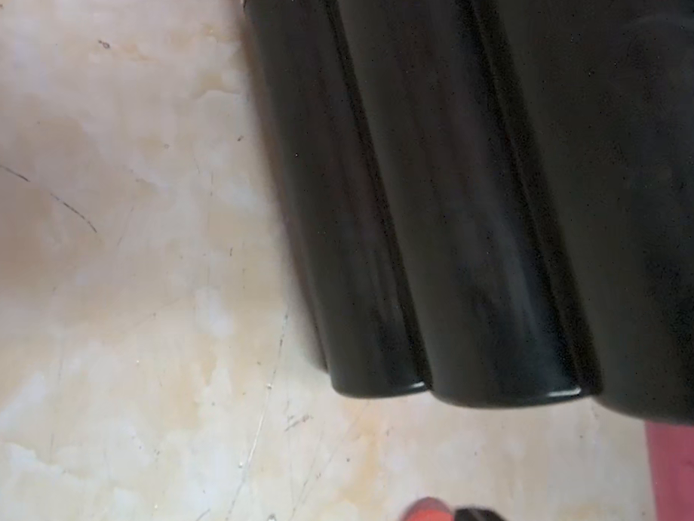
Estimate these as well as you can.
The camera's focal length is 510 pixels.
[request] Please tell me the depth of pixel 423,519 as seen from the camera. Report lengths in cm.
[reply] Roughly 28.4 centimetres.
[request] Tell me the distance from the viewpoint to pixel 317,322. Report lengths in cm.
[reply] The depth is 24.3 centimetres.
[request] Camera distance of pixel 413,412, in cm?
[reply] It's roughly 29.6 centimetres from the lens.
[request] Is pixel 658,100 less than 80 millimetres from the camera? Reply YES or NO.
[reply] NO
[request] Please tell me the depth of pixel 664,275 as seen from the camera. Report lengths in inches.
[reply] Pixel 664,275 sits about 5.6 inches away.
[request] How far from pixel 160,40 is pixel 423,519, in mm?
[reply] Around 264 millimetres, point to point.
